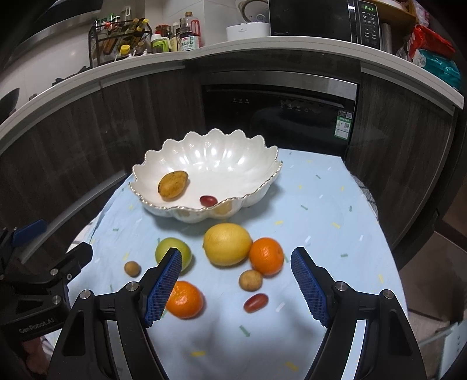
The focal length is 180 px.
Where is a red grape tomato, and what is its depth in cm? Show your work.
Location: (208, 200)
Endpoints: (199, 202), (217, 200)
Span in pixels = sqrt((217 - 199)^2 + (202 - 200)^2) = 18 px
Actual span: about 3.1 cm
Depth = focal length * actual span / span in pixels = 180 * 3.1 / 18 = 31.0 cm
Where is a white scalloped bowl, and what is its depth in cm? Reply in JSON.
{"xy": [228, 157], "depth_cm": 40.9}
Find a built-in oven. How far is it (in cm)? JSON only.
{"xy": [277, 116], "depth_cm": 53.0}
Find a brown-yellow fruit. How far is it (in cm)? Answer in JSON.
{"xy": [172, 185], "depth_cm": 30.2}
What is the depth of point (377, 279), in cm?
17.5
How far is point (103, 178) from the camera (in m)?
0.50
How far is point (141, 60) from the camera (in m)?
0.40
